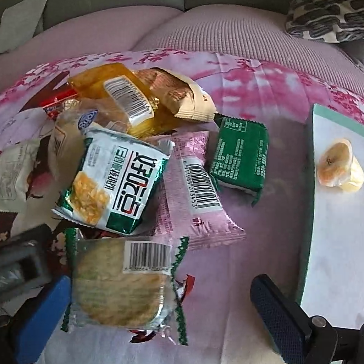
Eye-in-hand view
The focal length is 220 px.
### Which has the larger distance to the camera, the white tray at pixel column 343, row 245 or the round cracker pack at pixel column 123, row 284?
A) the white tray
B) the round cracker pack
A) the white tray

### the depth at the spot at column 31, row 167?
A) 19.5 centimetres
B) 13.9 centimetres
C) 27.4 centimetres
A) 19.5 centimetres

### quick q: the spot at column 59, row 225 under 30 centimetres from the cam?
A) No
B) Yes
B) Yes

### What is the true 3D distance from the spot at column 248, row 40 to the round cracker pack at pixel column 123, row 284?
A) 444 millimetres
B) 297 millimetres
A) 444 millimetres

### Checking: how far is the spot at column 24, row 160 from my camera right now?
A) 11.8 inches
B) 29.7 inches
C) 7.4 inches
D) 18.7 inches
C) 7.4 inches

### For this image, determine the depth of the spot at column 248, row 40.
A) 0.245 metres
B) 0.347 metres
B) 0.347 metres

